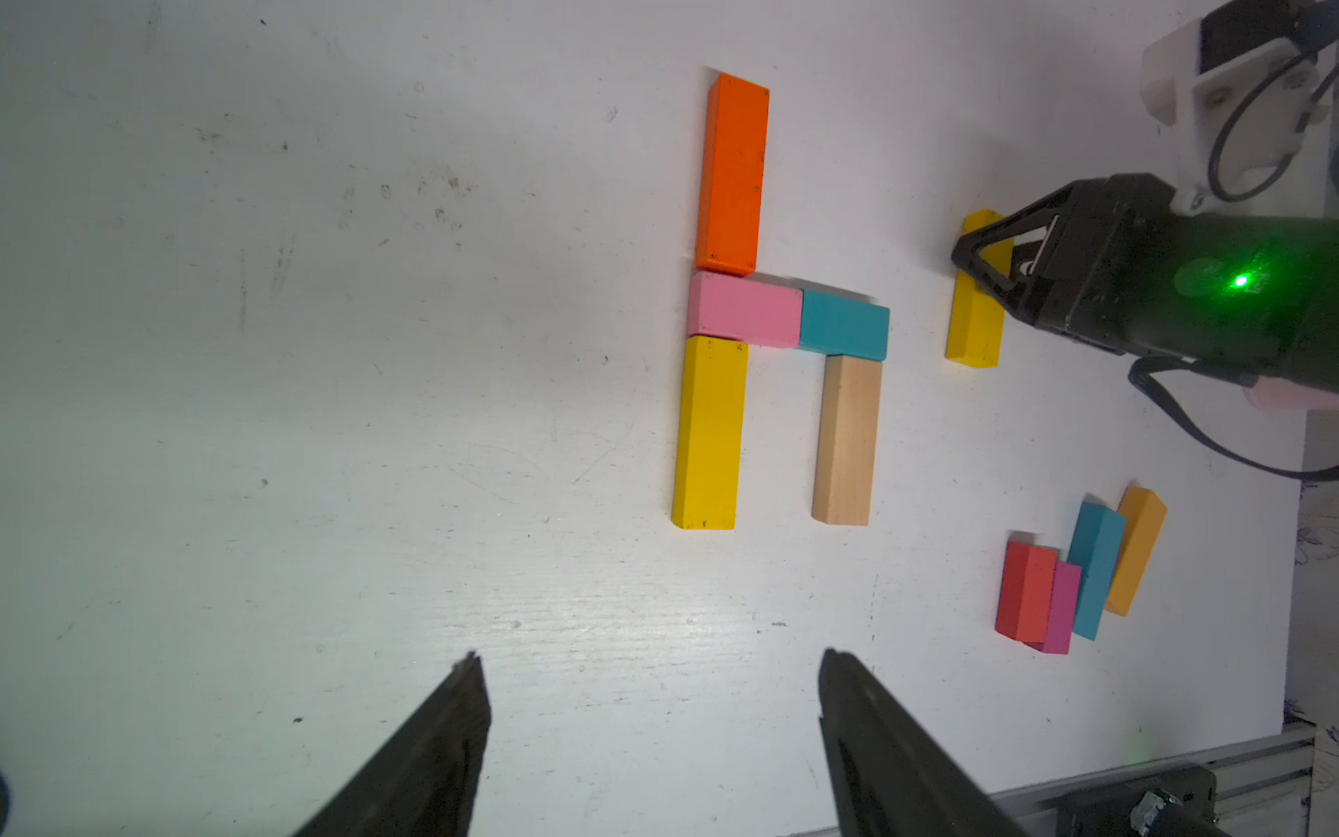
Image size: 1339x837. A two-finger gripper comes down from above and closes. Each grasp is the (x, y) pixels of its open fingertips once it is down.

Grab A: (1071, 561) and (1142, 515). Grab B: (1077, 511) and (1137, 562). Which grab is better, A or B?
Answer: B

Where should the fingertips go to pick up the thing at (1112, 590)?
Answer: [[1059, 534], [1075, 655]]

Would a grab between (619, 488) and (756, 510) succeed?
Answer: No

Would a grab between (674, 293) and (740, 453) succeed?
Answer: No

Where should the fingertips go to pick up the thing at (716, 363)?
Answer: [[806, 390], [826, 263]]

